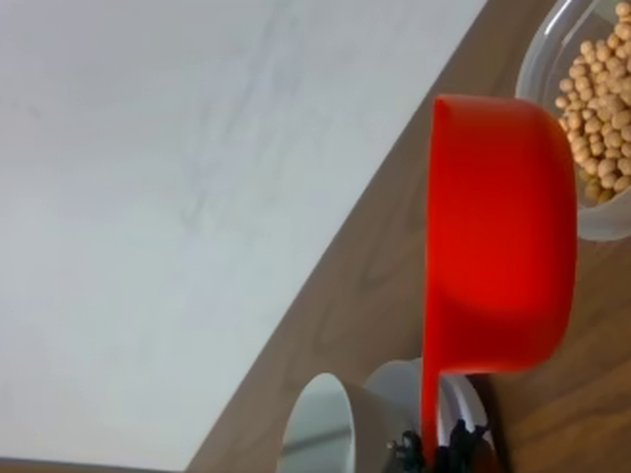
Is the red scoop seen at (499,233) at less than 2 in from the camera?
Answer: Nope.
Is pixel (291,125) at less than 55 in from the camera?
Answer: Yep.
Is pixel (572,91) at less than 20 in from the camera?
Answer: Yep.
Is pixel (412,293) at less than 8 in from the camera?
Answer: Nope.
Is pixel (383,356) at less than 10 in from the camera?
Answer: Nope.
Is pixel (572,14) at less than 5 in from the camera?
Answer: Nope.
